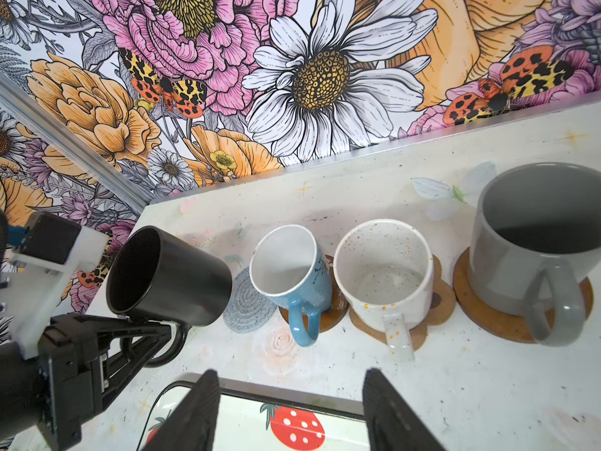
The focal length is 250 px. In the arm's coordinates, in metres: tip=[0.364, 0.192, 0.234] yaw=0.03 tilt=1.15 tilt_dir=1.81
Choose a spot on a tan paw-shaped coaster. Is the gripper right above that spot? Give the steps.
Tan paw-shaped coaster: pixel (443, 301)
Going straight down, the gripper lands at: (382, 418)
Offset right in the image: about 0.091 m
Offset up in the image: about 0.100 m
Image right, in the arm's axes = (cos(yaw), sin(yaw)) = (cos(0.03), sin(0.03)) = (1.000, 0.030)
Image up, in the arm's axes = (-sin(yaw), cos(yaw)) = (-0.030, 1.000)
Move = offset right * image right + offset up * image up = 0.091 * (1.000, 0.030) + 0.100 * (-0.030, 1.000) = (0.088, 0.103) m
Target = tip + move = (0.364, 0.192) + (0.088, 0.103) = (0.452, 0.295) m
Length of the move = sqrt(0.088^2 + 0.103^2) = 0.135 m
Lined up (within 0.02 m)? 0.135 >= 0.02, so no
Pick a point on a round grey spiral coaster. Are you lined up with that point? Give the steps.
Round grey spiral coaster: pixel (247, 308)
Going straight down, the gripper lands at: (382, 418)
Offset right in the image: about -0.174 m
Offset up in the image: about 0.139 m
Image right, in the arm's axes = (cos(yaw), sin(yaw)) = (cos(0.03), sin(0.03)) = (1.000, 0.030)
Image up, in the arm's axes = (-sin(yaw), cos(yaw)) = (-0.030, 1.000)
Move = offset right * image right + offset up * image up = -0.174 * (1.000, 0.030) + 0.139 * (-0.030, 1.000) = (-0.178, 0.134) m
Target = tip + move = (0.364, 0.192) + (-0.178, 0.134) = (0.186, 0.326) m
Length of the move = sqrt((-0.178)^2 + 0.134^2) = 0.223 m
Lined up (within 0.02 m)? 0.223 >= 0.02, so no
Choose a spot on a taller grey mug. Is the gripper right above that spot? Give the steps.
Taller grey mug: pixel (546, 234)
Going straight down, the gripper lands at: (382, 418)
Offset right in the image: about 0.181 m
Offset up in the image: about 0.120 m
Image right, in the arm's axes = (cos(yaw), sin(yaw)) = (cos(0.03), sin(0.03)) = (1.000, 0.030)
Image up, in the arm's axes = (-sin(yaw), cos(yaw)) = (-0.030, 1.000)
Move = offset right * image right + offset up * image up = 0.181 * (1.000, 0.030) + 0.120 * (-0.030, 1.000) = (0.177, 0.125) m
Target = tip + move = (0.364, 0.192) + (0.177, 0.125) = (0.541, 0.317) m
Length of the move = sqrt(0.177^2 + 0.125^2) = 0.217 m
Lined up (within 0.02 m)? 0.217 >= 0.02, so no
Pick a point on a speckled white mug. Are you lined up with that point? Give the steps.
Speckled white mug: pixel (386, 273)
Going straight down, the gripper lands at: (382, 418)
Offset right in the image: about 0.039 m
Offset up in the image: about 0.140 m
Image right, in the arm's axes = (cos(yaw), sin(yaw)) = (cos(0.03), sin(0.03)) = (1.000, 0.030)
Image up, in the arm's axes = (-sin(yaw), cos(yaw)) = (-0.030, 1.000)
Move = offset right * image right + offset up * image up = 0.039 * (1.000, 0.030) + 0.140 * (-0.030, 1.000) = (0.035, 0.141) m
Target = tip + move = (0.364, 0.192) + (0.035, 0.141) = (0.399, 0.333) m
Length of the move = sqrt(0.035^2 + 0.141^2) = 0.145 m
Lined up (within 0.02 m)? 0.145 >= 0.02, so no
